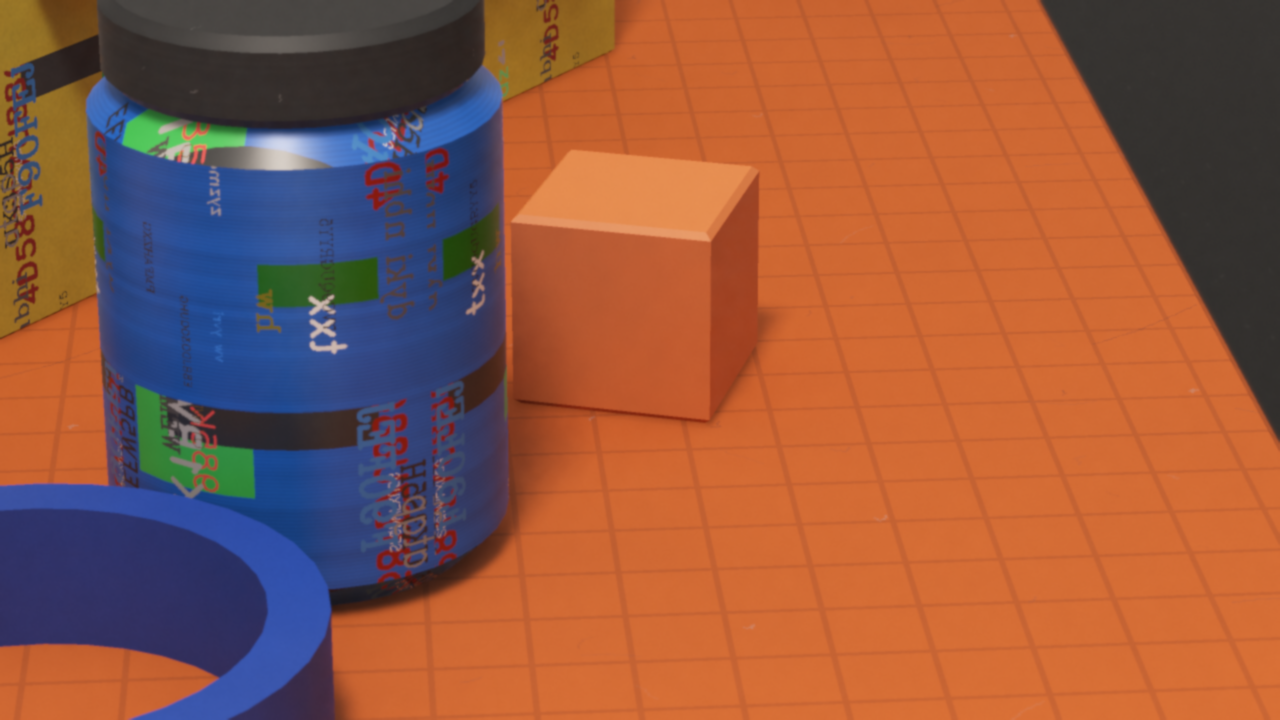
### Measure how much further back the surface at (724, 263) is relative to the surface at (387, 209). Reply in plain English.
That's about 0.093 m.

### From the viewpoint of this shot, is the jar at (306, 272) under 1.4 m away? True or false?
True

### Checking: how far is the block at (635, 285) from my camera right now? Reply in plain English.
Its depth is about 0.705 m.

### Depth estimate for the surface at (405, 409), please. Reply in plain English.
0.632 m from the camera.

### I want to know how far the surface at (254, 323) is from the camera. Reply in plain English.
About 0.620 m.

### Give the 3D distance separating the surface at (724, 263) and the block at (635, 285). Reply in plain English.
0.017 m

